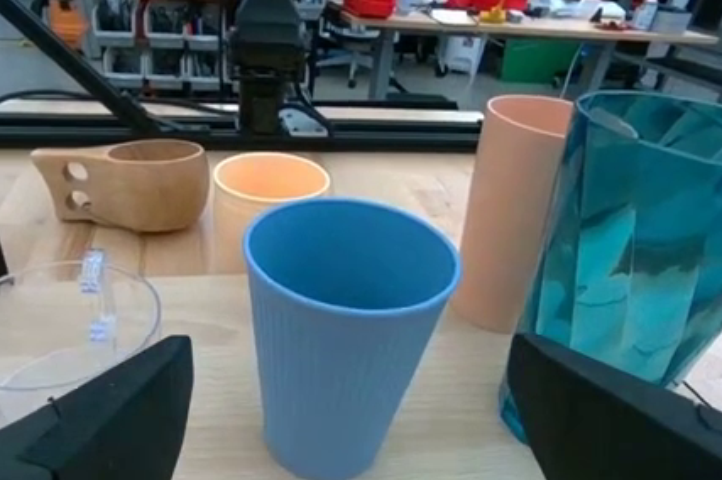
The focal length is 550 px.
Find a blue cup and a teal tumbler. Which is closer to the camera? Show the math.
Blue cup: pixel (352, 266), depth ≈ 25.0 cm
Teal tumbler: pixel (694, 191), depth ≈ 17.3 cm
Compare the depths: 17.3 < 25.0
Closer: teal tumbler
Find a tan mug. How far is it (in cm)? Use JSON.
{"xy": [131, 185], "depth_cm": 46.0}
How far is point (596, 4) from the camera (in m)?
2.602
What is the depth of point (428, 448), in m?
0.262
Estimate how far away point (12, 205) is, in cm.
52.2
